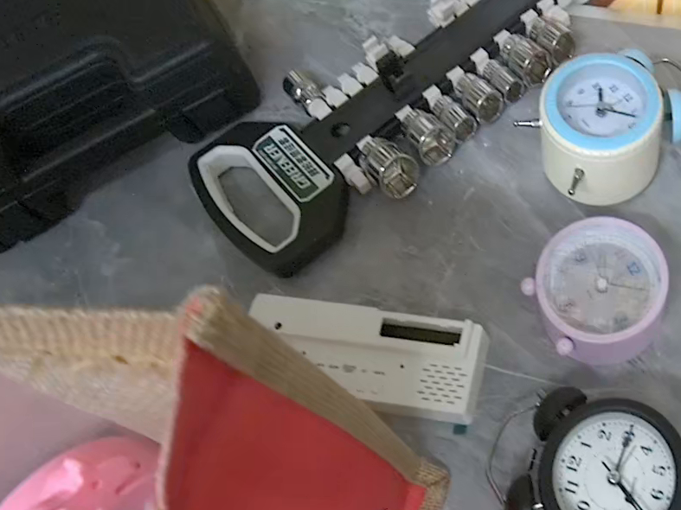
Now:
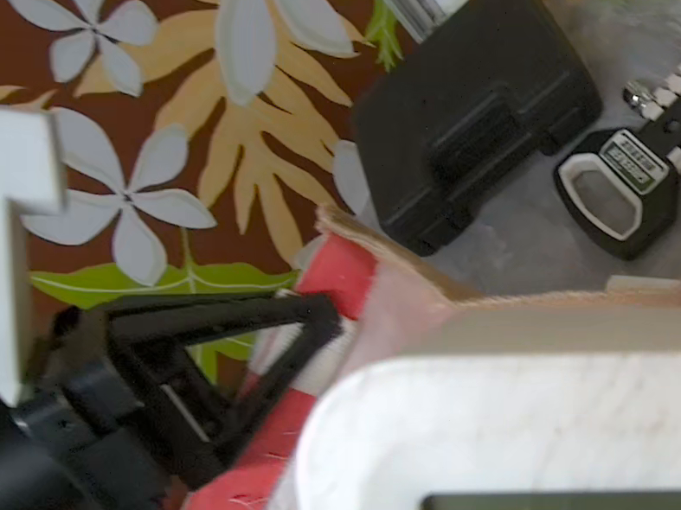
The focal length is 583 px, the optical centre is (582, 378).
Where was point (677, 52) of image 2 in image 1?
[352, 51]
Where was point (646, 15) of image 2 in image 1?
[320, 4]
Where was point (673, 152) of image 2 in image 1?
[342, 159]
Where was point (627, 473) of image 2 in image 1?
out of view
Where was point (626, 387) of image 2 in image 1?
out of view
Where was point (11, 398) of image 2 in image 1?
out of view
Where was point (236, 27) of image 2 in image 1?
out of view
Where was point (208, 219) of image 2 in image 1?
out of view
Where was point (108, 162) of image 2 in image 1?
out of view
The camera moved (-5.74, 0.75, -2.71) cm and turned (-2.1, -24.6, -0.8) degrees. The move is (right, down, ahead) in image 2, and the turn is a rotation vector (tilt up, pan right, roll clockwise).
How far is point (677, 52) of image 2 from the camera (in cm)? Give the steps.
In image 1: (352, 51)
Lens distortion: small, but non-square pixels can throw off triangulation
Estimated depth ≈ 53.1 cm
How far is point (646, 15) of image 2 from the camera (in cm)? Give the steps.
In image 1: (320, 4)
Lens distortion: small, but non-square pixels can throw off triangulation
Estimated depth ≈ 56.4 cm
